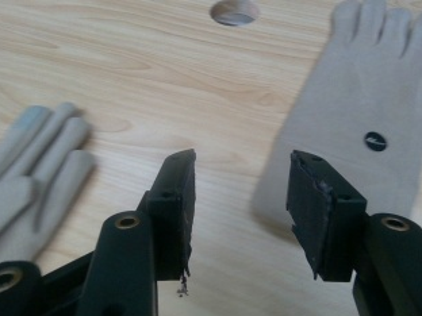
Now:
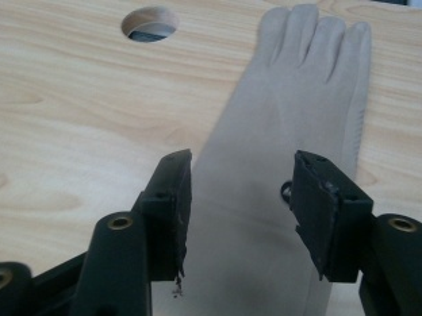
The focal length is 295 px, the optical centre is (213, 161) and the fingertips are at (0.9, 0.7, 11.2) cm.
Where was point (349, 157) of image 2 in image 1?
[421, 118]
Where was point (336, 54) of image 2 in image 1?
[407, 36]
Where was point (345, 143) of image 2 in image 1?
[417, 107]
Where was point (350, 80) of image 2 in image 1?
out of view
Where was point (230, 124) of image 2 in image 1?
[316, 89]
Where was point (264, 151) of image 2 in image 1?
[347, 109]
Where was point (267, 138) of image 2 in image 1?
[349, 100]
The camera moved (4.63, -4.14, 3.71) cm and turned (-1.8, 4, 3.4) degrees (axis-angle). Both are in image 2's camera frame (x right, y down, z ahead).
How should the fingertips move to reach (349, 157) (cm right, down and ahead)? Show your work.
Match in image 1: (421, 118)
Lens distortion: small
Without the rotation = (421, 118) rotated by (1.8, -4, -3.4) degrees = (390, 99)
Disparity in y = 99 - 157 = -58 px
Pixels from centre = 99 - 161 = -62 px
Depth = (focal length * move down - pixels from centre * move ahead) / disparity = (295 * (-4.14) - (-62) * 3.71) / (-58) = (-1221.3 - (-230.02)) / (-58) = -991.28 / (-58) = 17.1 cm
Right of the camera = (x - centre x) * depth / focal length = (349 - 213) * 17.1 / 295 = 7.9 cm
Down from the camera = (y - centre y) * depth / focal length = (157 - 161) * 17.1 / 295 = -0.2 cm
Offset = (right, down, depth) - fingertips = (7.9, -0.2, 17.1) - (0.9, 0.7, 11.2) = (7.0, -0.9, 5.9) cm
Is that point where the fingertips would close? no
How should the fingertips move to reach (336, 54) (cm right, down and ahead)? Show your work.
Match in image 1: (407, 36)
Lens distortion: small
Without the rotation = (407, 36) rotated by (1.8, -4, -3.4) degrees = (374, 20)
Disparity in x = 374 - 336 = 38 px
Pixels from centre = 374 - 213 = 161 px
Depth = (focal length * move right - pixels from centre * move ahead) / disparity = (295 * 4.63 - 161 * 3.71) / 38 = (1365.85 - 597.31) / 38 = 768.54 / 38 = 20.2 cm
Right of the camera = (x - centre x) * depth / focal length = (336 - 213) * 20.2 / 295 = 8.4 cm
Down from the camera = (y - centre y) * depth / focal length = (54 - 161) * 20.2 / 295 = -7.3 cm
Offset = (right, down, depth) - fingertips = (8.4, -7.3, 20.2) - (0.9, 0.7, 11.2) = (7.5, -8.0, 9.0) cm
Is that point where the fingertips would close? no
